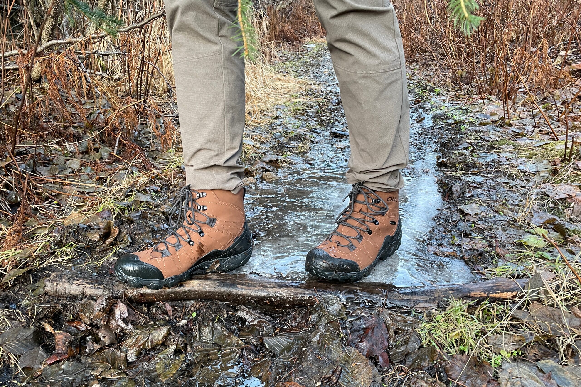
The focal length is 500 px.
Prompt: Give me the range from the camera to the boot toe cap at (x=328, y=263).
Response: 1026 millimetres

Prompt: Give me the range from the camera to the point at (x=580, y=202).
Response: 1263 millimetres

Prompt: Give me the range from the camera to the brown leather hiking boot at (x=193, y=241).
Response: 1035 millimetres

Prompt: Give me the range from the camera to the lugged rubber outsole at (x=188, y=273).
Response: 1025 millimetres

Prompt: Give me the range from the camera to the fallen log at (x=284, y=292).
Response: 989 millimetres

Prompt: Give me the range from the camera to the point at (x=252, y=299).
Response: 990 millimetres

